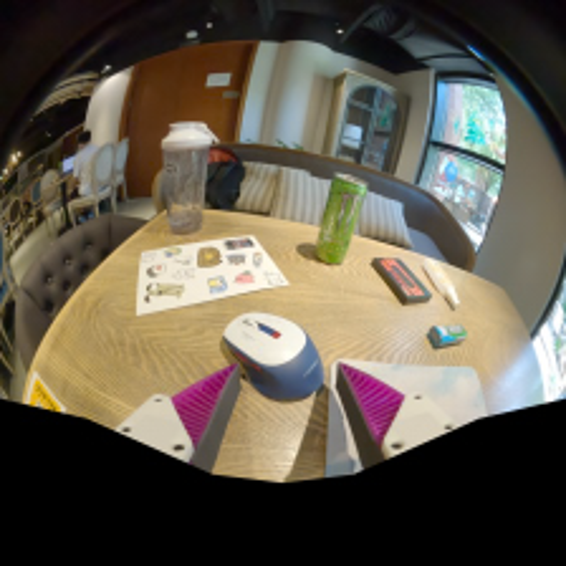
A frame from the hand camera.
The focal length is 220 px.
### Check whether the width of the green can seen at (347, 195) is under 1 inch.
no

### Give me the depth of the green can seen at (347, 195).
308 millimeters

